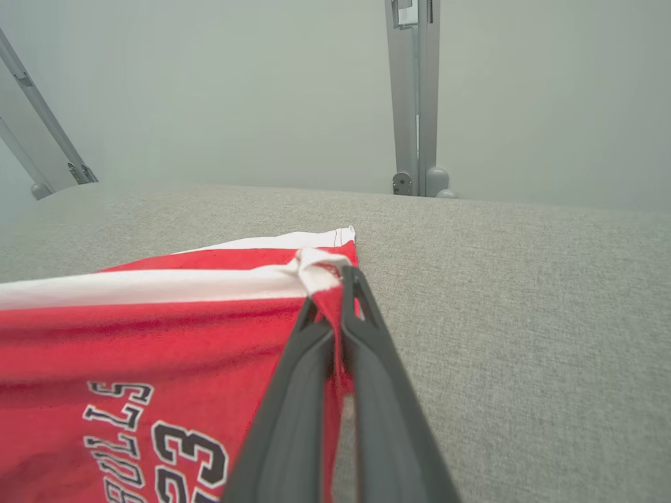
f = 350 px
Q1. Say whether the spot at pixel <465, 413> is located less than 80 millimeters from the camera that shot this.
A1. no

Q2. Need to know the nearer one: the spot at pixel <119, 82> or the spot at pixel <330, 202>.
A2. In the comparison between the spot at pixel <119, 82> and the spot at pixel <330, 202>, the closer to the camera is the spot at pixel <330, 202>.

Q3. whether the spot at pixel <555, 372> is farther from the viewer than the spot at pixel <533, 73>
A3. no

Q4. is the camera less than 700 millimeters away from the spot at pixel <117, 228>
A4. yes

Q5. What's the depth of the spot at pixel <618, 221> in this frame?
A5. The scene depth at the spot at pixel <618, 221> is 240 millimeters.

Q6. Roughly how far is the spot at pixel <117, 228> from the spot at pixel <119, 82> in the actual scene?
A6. The direct distance between the spot at pixel <117, 228> and the spot at pixel <119, 82> works out to 524 millimeters.

